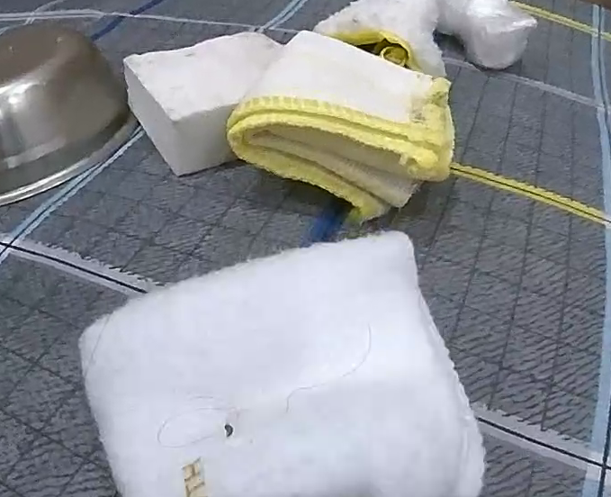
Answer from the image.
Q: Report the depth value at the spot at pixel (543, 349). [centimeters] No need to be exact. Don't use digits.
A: Fifteen centimetres.
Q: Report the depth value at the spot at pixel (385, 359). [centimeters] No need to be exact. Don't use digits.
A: Nine centimetres.
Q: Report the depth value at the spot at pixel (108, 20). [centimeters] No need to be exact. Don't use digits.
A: Thirty-six centimetres.
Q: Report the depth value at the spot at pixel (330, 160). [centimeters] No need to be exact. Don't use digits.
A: Eighteen centimetres.
